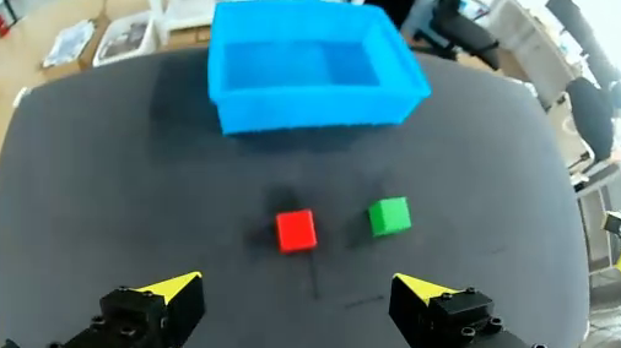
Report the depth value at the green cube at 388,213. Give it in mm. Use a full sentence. The green cube at 388,213 is at a depth of 234 millimetres.
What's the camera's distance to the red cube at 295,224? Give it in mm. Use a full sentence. In this image, the depth of the red cube at 295,224 is roughly 219 millimetres.
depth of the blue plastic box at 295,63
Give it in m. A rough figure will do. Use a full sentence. The range from the camera to the blue plastic box at 295,63 is 0.32 metres.
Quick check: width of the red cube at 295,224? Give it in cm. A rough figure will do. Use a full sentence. Side to side, the width of the red cube at 295,224 is about 3 centimetres.
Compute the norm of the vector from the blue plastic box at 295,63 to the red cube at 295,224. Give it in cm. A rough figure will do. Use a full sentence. The distance from the blue plastic box at 295,63 to the red cube at 295,224 is 22 centimetres.
